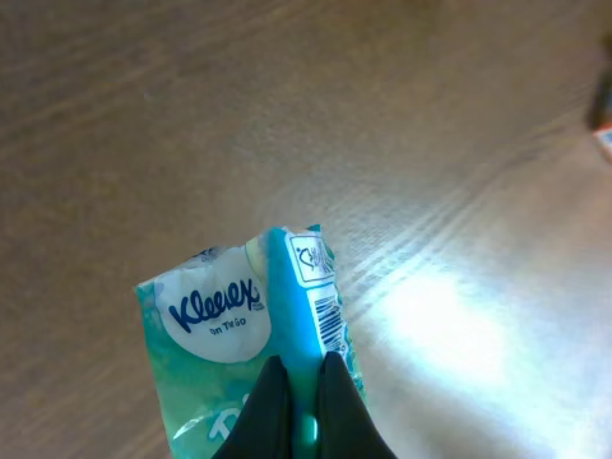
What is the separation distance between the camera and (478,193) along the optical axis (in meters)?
0.306

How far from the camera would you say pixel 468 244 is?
0.299 m

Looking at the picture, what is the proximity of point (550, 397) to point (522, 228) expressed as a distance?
143mm

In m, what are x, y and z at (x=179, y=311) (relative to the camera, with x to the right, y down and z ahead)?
(-0.030, 0.019, 0.098)

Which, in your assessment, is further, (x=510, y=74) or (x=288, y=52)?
(x=510, y=74)

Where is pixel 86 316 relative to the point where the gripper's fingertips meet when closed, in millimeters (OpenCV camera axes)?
(-97, 5, 88)

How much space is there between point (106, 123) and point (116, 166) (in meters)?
0.020

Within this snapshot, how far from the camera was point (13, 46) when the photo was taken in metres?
0.174

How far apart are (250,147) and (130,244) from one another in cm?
7.9

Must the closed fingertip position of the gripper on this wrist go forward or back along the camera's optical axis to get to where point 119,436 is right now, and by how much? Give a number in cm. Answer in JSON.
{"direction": "forward", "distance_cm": 9.2}

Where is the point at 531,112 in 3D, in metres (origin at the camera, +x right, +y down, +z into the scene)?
(0.187, -0.097, 0.340)

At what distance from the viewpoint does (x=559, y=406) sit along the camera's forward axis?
0.344 meters

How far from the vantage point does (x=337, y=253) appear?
245mm

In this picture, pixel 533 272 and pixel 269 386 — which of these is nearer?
pixel 269 386

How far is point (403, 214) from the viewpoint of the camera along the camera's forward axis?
10.66 inches

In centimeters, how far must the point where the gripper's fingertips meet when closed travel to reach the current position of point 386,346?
17.7

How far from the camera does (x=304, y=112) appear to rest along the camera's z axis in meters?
0.239

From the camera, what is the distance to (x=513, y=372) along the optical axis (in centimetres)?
31.7

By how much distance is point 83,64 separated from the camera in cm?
18.7

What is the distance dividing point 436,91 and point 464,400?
22.0cm

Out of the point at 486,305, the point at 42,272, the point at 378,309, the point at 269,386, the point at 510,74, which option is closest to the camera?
the point at 269,386

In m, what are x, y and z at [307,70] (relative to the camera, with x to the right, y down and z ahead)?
(0.001, -0.092, 0.241)

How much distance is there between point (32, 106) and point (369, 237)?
0.608 ft

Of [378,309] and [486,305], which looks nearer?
[378,309]

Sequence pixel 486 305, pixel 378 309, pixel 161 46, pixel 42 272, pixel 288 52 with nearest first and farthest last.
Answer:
pixel 42 272
pixel 161 46
pixel 288 52
pixel 378 309
pixel 486 305

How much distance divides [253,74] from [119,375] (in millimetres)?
165

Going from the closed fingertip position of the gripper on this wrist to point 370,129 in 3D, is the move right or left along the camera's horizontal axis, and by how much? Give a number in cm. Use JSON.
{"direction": "right", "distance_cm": 4.1}
